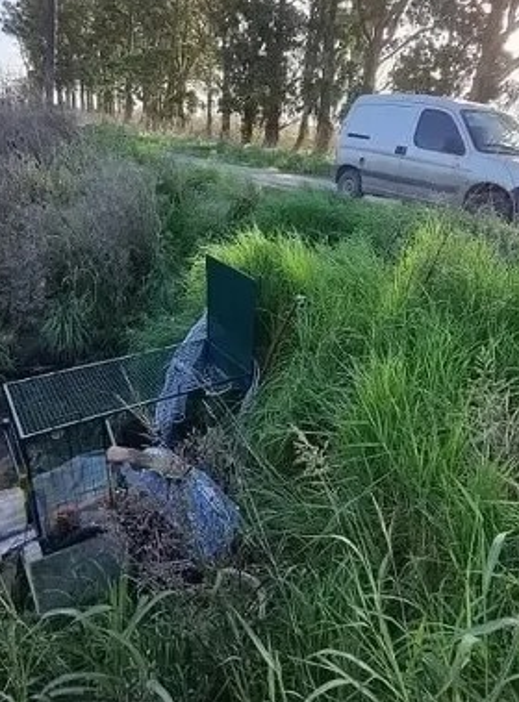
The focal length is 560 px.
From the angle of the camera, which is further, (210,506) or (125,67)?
(125,67)

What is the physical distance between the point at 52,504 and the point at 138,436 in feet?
1.91

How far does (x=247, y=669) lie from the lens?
4.86ft

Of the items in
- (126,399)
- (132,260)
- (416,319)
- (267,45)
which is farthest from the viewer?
(267,45)

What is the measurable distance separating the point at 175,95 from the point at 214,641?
88.0ft

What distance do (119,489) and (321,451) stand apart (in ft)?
2.46

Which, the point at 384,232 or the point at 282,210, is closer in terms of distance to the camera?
the point at 384,232

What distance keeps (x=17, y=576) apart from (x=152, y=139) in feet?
37.0

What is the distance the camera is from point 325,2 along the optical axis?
18.1 meters

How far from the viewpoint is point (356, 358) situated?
2482 millimetres

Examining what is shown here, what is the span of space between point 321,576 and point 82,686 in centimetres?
71

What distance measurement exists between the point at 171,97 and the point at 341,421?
26.3 m

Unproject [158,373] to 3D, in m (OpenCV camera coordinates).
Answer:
(-0.64, 0.13, 3.62)

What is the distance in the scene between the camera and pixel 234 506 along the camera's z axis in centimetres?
212

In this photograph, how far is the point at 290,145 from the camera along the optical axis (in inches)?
775

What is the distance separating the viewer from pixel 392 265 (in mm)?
3373

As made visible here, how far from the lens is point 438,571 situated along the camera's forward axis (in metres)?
1.63

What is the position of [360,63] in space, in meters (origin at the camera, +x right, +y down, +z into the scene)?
(3.44, -9.81, 18.71)

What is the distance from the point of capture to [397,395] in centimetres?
207

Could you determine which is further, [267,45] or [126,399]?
[267,45]

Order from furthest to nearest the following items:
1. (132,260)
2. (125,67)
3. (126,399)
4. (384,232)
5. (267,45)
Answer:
1. (125,67)
2. (267,45)
3. (132,260)
4. (384,232)
5. (126,399)

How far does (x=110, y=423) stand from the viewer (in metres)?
2.81

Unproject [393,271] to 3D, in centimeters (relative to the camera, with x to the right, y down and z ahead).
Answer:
(76, -46, 315)
